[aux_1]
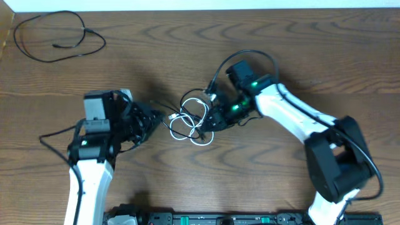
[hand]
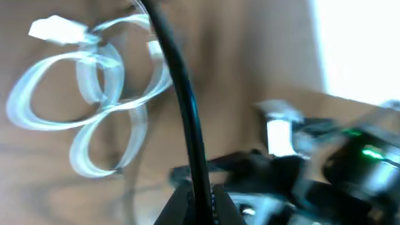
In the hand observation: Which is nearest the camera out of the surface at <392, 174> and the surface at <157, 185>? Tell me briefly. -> Pretty sure it's the surface at <392, 174>.
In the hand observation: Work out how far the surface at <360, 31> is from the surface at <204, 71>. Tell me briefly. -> My estimate is 50.5cm.
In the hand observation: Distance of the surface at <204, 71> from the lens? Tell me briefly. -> Roughly 37.3cm from the viewpoint.
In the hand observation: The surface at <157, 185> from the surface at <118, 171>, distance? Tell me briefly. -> The distance is about 8.4cm.
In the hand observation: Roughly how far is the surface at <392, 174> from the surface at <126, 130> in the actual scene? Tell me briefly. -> 27.0cm
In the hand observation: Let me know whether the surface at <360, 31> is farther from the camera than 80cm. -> no
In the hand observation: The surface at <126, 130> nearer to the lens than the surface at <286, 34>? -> yes
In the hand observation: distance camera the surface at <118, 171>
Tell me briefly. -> Roughly 30.6cm from the viewpoint.
